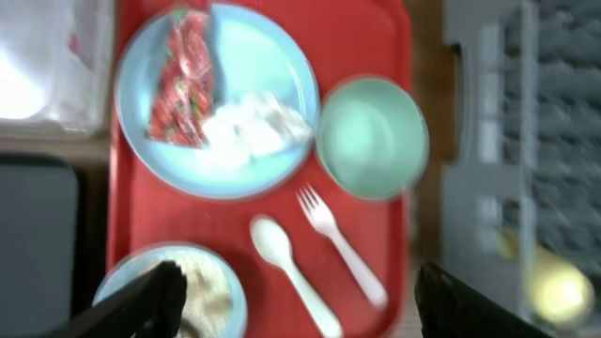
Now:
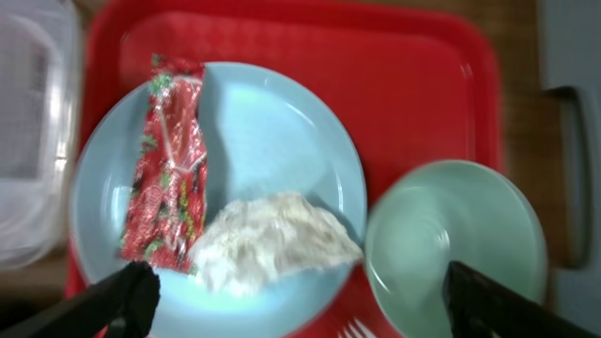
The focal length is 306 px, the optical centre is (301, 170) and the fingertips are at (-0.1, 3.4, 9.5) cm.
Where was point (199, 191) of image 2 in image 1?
[206, 91]
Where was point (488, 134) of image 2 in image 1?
[403, 71]
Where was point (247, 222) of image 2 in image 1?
[239, 109]
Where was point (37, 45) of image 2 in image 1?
out of view
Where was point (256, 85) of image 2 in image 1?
[244, 22]
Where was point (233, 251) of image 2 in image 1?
[229, 128]
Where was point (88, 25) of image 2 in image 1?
out of view
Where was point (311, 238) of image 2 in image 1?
[281, 120]
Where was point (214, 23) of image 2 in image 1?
out of view
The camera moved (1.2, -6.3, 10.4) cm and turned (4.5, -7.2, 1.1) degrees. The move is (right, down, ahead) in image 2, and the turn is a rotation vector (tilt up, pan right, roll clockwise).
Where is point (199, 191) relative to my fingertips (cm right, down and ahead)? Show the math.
Same point in image 1: (206, 91)
Lens distortion: small
Without the rotation = (206, 91) rotated by (-4.5, 7.2, -1.1) degrees = (247, 120)
Disparity in y = 120 - 191 = -71 px
Pixels from centre = 120 - 170 = -50 px
Depth = (focal length · move down - pixels from centre · move ahead) / disparity = (306 · (-6.3) - (-50) · 10.4) / (-71) = (-1927.8 - (-520)) / (-71) = -1407.8 / (-71) = 19.8 cm
Right of the camera = (x - centre x) · depth / focal length = (199 - 301) · 19.8 / 306 = -6.6 cm
Down from the camera = (y - centre y) · depth / focal length = (191 - 170) · 19.8 / 306 = 1.4 cm
From the fingertips = (right, down, depth) - fingertips = (-6.6, 1.4, 19.8) - (-0.1, 3.4, 9.5) = (-6.5, -2.0, 10.3) cm
Between the fingers? no
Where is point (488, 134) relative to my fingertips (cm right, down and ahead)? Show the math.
Same point in image 1: (403, 71)
Lens distortion: small
Without the rotation = (403, 71) rotated by (-4.5, 7.2, -1.1) degrees = (443, 90)
Disparity in x = 443 - 488 = -45 px
Pixels from centre = 443 - 301 = 142 px
Depth = (focal length · move right - pixels from centre · move ahead) / disparity = (306 · 1.2 - 142 · 10.4) / (-45) = (367.2 - 1476.8) / (-45) = -1109.6 / (-45) = 24.7 cm
Right of the camera ≈ 15.3 cm
Down from the camera ≈ -2.9 cm
From the fingertips = (right, down, depth) - fingertips = (15.3, -2.9, 24.7) - (-0.1, 3.4, 9.5) = (15.4, -6.3, 15.2) cm
Between the fingers? no
